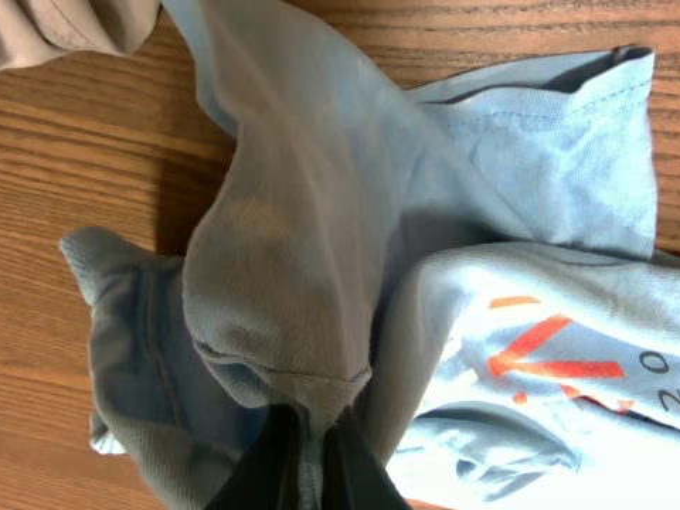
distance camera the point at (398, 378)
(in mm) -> 170 mm
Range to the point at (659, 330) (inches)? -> 7.2 in
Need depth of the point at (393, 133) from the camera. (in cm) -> 16.0 cm
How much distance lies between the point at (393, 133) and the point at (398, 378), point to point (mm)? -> 88 mm
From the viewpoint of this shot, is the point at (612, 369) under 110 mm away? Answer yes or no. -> no
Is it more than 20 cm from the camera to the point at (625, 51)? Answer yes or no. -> no
